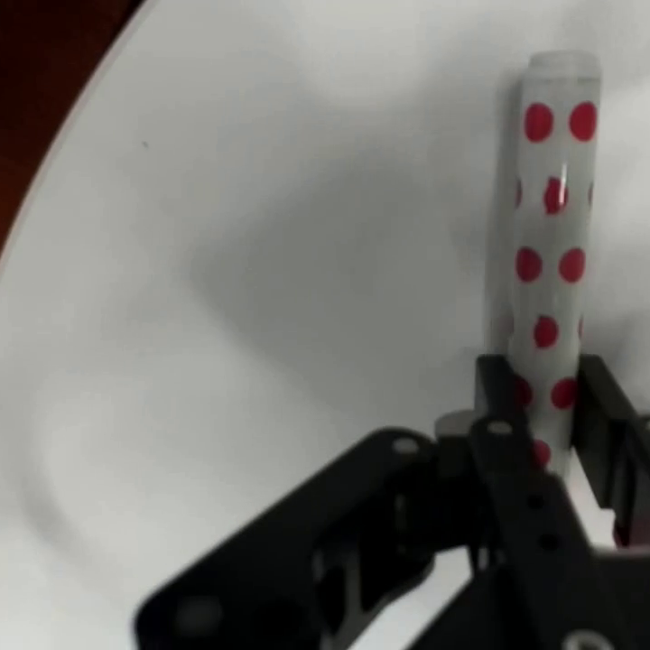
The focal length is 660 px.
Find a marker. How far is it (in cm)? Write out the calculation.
Pixel: (557, 229)
Opposite edges: (512, 259), (586, 264)
Size in pixels = √((586 - 512)² + (264 - 259)²) = 74 px
True size ≈ 1.7 cm
Distance from the camera = focal length × true size / size in pixels = 660 × 1.7 / 74 = 15.2 cm
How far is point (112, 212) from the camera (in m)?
0.169
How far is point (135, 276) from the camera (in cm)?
17.4
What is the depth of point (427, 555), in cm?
12.4
